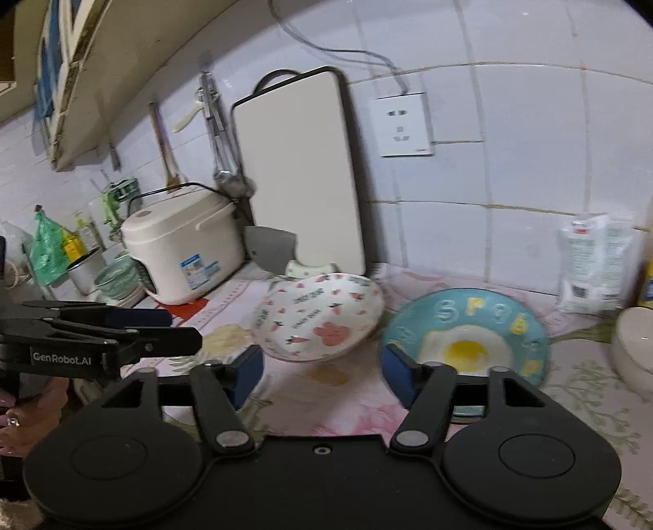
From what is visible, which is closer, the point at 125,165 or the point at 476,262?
the point at 476,262

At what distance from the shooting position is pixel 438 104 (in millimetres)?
343

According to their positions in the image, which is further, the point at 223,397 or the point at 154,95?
the point at 154,95

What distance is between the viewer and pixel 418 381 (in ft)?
0.321

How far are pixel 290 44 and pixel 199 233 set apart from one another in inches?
16.00

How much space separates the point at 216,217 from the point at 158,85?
1.672ft

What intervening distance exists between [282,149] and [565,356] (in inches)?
21.68

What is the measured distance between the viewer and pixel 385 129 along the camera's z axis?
407 millimetres

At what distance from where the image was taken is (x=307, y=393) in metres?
0.355

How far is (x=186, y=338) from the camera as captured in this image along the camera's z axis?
175 mm

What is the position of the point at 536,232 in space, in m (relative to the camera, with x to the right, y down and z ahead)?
(0.310, -0.073, 0.354)

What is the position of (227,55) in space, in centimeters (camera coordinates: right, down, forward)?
(-19.5, -47.4, 48.1)

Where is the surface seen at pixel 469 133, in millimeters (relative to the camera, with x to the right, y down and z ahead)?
(202, -203, 343)

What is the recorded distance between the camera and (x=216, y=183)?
0.593 metres

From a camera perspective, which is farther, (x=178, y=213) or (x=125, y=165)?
(x=125, y=165)

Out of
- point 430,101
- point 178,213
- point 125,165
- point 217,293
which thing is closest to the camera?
point 430,101

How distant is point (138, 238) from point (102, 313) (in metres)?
0.398

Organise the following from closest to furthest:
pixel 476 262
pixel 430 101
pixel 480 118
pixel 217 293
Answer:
pixel 480 118 < pixel 430 101 < pixel 476 262 < pixel 217 293

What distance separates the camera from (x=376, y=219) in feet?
1.708

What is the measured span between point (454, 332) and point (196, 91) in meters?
0.693

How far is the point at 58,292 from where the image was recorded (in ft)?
4.044

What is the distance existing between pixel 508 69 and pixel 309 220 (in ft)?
1.376

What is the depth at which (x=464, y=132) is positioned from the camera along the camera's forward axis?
0.346m
